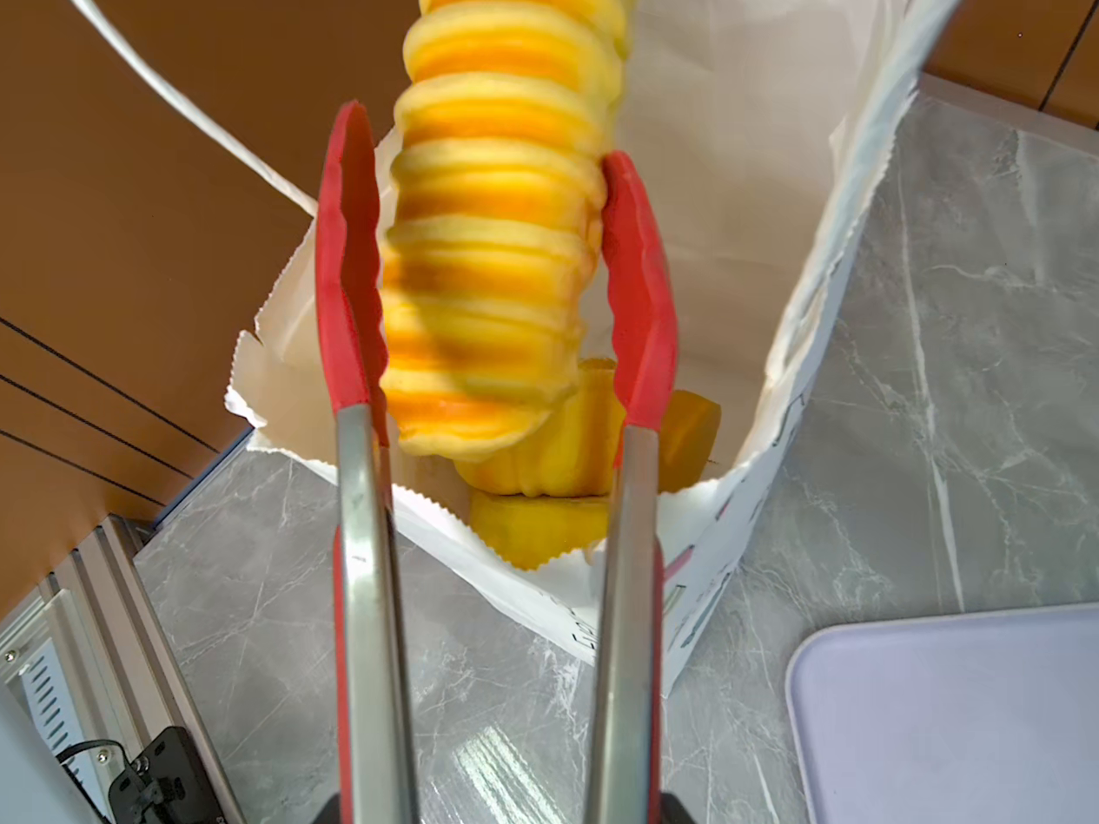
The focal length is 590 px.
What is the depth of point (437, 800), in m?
0.370
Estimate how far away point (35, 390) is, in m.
0.448
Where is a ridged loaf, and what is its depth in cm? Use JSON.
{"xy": [493, 280], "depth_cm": 12.3}
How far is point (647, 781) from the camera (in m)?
0.076
